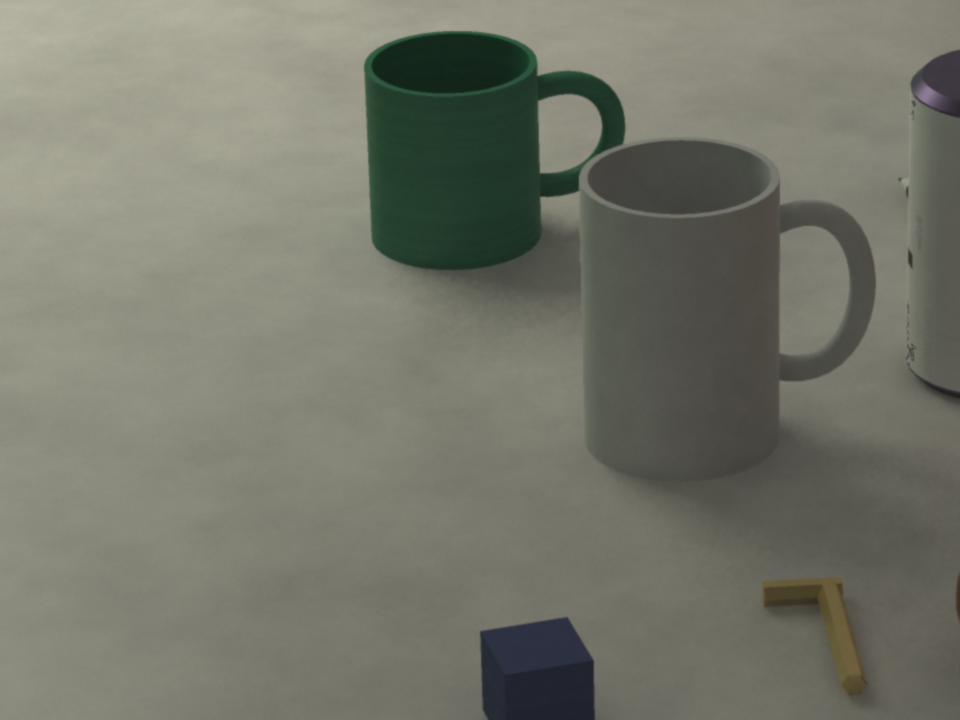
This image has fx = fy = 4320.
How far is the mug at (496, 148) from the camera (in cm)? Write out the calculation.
Real span ≈ 9.7 cm
Edge pixels: (491, 34), (501, 262)
Apparent span = √((501 − 491)² + (262 − 34)²) = 228 px
Depth = focal length × real span ÷ apparent span = 4320 × 9.7 ÷ 228 = 183.8 cm
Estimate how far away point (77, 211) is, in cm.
182.1
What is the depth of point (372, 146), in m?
1.76
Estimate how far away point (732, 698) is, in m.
1.45
